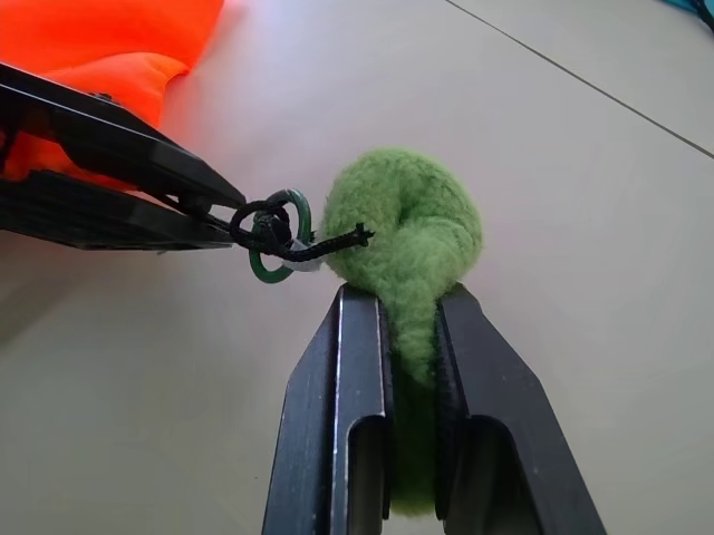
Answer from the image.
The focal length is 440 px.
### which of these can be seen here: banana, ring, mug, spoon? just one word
ring

### what's the gap in depth from point column 124, row 27 to point column 479, row 38
In cm, please. Number only.
4.2

### Estimate the distance between the camera and the fuzzy green pom-pom seen at column 407, row 229. In cm, please. Number only.
8.6

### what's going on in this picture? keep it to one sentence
a dark gripper is holding a fuzzy green object above a pale surface, while another black gripper at the left reaches a green ring with a black cord on it, and some bright orange material sits in the top left corner.

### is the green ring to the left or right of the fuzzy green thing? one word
left

